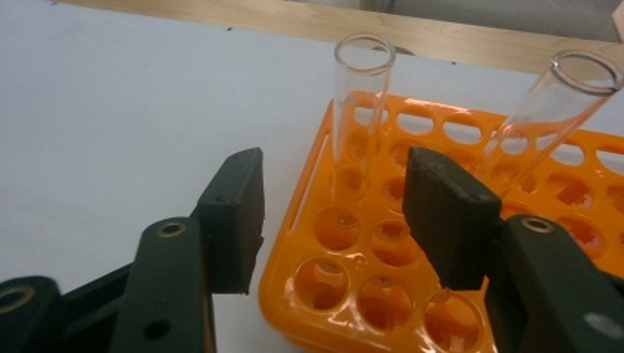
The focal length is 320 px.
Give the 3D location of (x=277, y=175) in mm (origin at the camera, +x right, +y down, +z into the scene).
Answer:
(-21, -1, 199)

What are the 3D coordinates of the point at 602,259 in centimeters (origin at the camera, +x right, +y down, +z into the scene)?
(10.6, 3.0, 11.6)

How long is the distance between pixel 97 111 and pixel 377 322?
0.792 ft

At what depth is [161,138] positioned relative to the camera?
218mm

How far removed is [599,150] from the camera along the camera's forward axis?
147 millimetres

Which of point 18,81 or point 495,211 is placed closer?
point 495,211

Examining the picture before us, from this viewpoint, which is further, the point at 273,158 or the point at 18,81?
the point at 18,81

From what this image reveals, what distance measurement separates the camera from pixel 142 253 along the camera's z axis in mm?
65

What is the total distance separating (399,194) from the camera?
0.449 ft

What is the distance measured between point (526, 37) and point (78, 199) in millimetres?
405

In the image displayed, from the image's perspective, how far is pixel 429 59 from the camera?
0.27m

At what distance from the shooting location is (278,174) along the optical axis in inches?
7.84

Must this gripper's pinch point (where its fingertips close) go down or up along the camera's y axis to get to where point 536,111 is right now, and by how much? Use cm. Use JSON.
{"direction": "up", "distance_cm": 2.5}

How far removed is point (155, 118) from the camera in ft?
0.75

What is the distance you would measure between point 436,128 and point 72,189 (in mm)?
213

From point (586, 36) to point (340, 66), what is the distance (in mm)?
1981

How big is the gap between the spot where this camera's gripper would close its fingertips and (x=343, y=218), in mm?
18

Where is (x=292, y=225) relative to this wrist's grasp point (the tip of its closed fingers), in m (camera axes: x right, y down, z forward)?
(-0.016, 0.011, 0.015)

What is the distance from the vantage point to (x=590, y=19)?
154.9cm

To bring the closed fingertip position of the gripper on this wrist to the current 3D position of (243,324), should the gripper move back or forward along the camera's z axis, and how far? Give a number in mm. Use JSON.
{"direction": "forward", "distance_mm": 37}

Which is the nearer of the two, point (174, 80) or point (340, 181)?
point (340, 181)

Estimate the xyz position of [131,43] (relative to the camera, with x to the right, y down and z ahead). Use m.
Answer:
(-0.161, -0.121, 0.285)

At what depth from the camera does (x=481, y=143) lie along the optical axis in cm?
14.7

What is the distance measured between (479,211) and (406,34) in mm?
298

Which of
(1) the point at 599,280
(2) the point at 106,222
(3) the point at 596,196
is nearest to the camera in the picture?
(1) the point at 599,280

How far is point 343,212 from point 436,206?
4.9 centimetres

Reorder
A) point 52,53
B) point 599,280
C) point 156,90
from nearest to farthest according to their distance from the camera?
point 599,280 → point 156,90 → point 52,53
